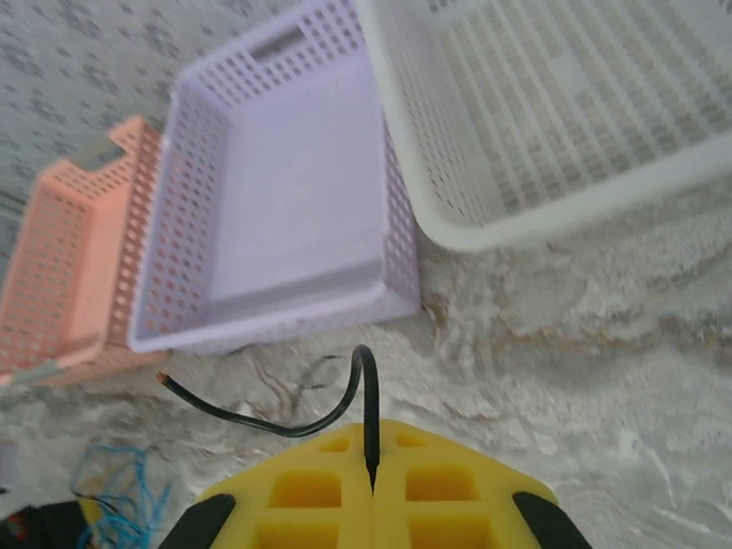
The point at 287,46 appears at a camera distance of 486mm.
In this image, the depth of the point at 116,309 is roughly 425mm.
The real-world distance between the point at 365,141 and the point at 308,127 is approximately 85mm.
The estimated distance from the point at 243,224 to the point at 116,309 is 152mm.
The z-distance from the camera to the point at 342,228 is 424mm.
